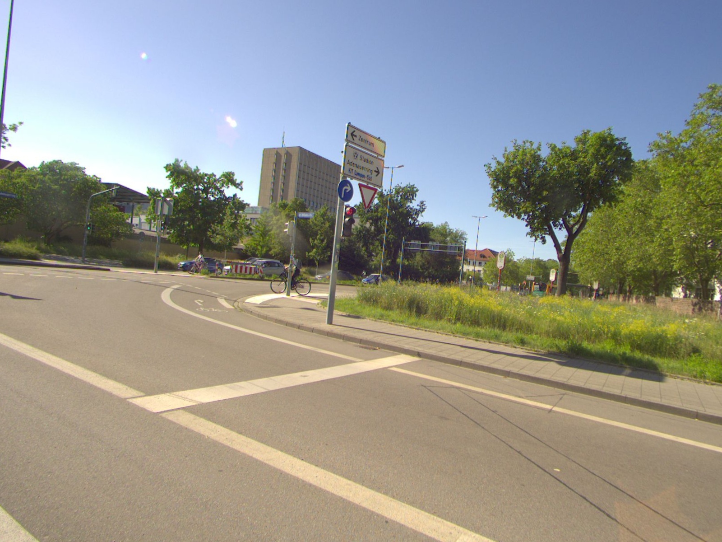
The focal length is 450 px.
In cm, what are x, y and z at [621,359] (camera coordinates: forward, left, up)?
(1021, -616, -200)

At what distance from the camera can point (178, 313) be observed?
12.0 m

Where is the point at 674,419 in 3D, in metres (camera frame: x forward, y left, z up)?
(6.67, -4.88, -2.22)

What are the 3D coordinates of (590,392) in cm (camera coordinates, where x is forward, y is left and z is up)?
(768, -408, -207)

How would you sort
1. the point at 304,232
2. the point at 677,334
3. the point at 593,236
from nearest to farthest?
the point at 677,334, the point at 593,236, the point at 304,232

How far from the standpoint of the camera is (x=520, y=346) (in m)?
11.3

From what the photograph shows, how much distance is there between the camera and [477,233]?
73.2 m

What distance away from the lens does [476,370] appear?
8.84 metres

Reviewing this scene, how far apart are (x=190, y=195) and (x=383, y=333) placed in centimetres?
4865

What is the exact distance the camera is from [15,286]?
1321 centimetres

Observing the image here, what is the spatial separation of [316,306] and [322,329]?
16.7 ft

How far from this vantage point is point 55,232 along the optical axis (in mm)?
42261

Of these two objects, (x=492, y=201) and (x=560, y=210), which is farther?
(x=492, y=201)

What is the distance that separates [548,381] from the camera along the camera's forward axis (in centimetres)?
808

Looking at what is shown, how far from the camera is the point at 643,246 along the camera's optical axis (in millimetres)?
39018

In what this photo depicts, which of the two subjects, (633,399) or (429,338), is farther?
(429,338)

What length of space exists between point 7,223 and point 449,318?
135ft

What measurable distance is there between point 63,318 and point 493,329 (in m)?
10.7

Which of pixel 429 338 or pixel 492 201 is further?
pixel 492 201

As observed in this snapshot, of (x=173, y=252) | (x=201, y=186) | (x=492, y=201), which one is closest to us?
(x=492, y=201)

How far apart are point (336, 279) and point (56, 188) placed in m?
24.8

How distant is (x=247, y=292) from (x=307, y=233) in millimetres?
49898

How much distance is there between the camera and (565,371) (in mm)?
9043
